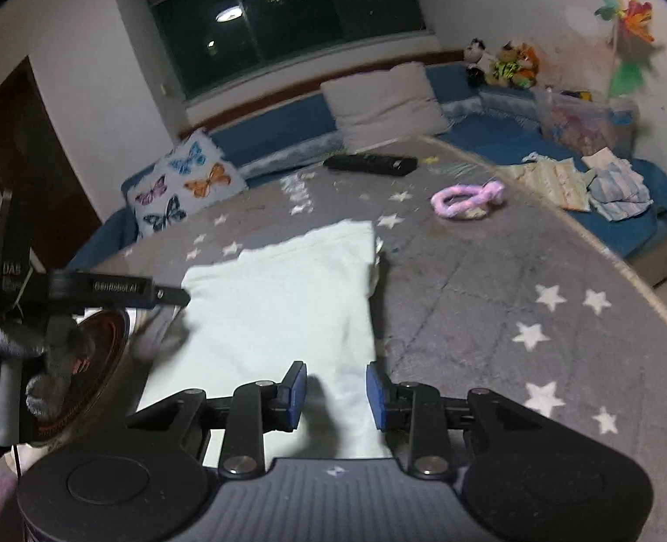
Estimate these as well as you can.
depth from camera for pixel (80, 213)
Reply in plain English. The camera sees pixel (80, 213) at a depth of 1910 mm.
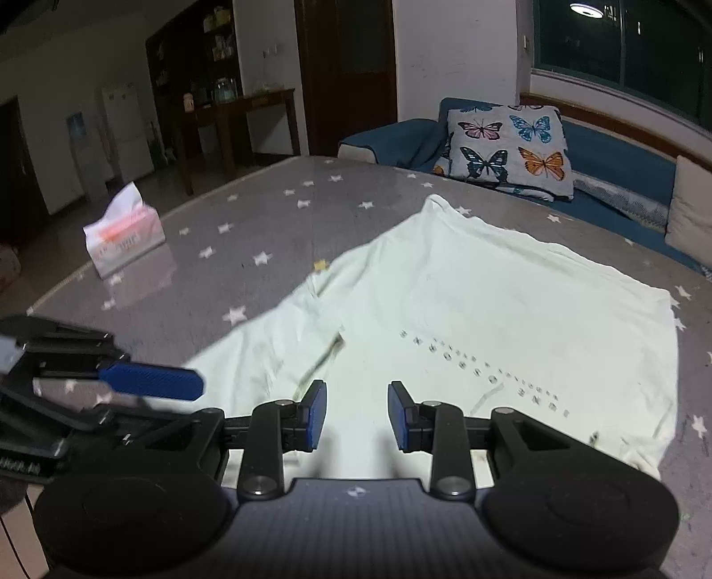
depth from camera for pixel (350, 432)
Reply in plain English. The camera sees pixel (350, 432) at a depth of 210 mm.
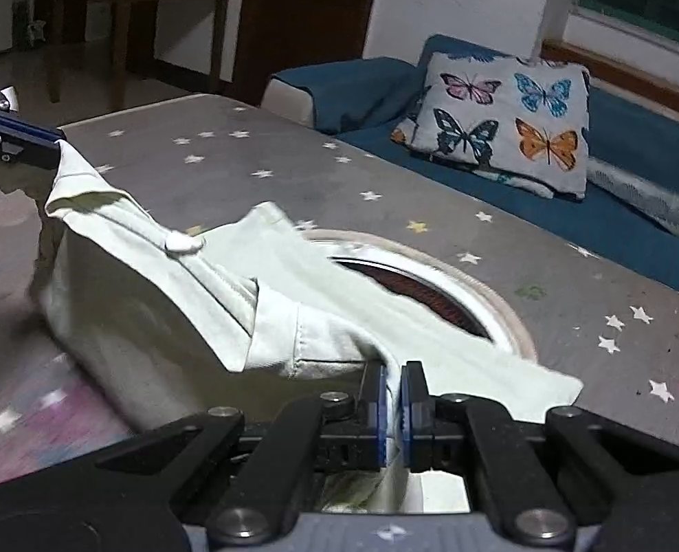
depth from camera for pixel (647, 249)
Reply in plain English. The camera sees pixel (647, 249) at a depth of 1420 mm.
